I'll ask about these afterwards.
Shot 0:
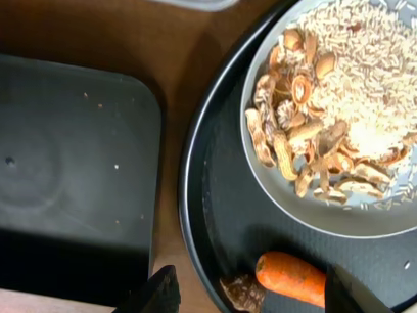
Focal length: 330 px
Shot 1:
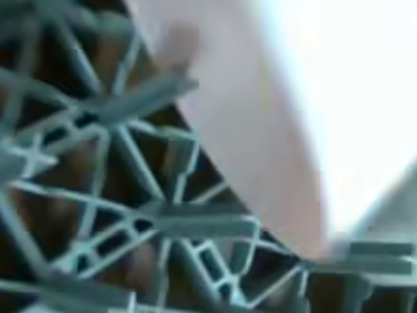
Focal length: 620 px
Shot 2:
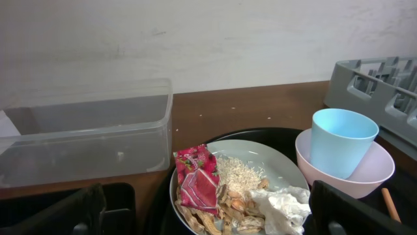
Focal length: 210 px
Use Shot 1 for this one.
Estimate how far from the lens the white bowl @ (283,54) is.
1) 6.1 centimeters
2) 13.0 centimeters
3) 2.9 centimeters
2) 13.0 centimeters
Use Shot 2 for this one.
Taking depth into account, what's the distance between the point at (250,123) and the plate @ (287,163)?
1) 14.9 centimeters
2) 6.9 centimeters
1) 14.9 centimeters
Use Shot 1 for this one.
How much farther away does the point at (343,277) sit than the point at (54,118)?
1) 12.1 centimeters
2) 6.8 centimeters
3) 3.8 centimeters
2) 6.8 centimeters
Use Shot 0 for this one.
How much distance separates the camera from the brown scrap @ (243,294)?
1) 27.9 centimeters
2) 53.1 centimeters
1) 27.9 centimeters
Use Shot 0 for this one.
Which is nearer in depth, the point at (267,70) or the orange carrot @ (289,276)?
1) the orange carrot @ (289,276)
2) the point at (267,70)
2) the point at (267,70)
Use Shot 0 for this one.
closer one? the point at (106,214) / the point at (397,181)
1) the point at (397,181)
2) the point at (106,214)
1) the point at (397,181)
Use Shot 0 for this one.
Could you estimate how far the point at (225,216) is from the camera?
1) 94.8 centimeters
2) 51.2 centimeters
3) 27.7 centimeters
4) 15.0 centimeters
3) 27.7 centimeters
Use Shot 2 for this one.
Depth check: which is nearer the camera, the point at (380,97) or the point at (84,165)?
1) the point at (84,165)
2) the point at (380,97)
1) the point at (84,165)
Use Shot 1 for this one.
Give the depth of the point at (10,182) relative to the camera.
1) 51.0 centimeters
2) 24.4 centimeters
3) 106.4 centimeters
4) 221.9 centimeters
2) 24.4 centimeters
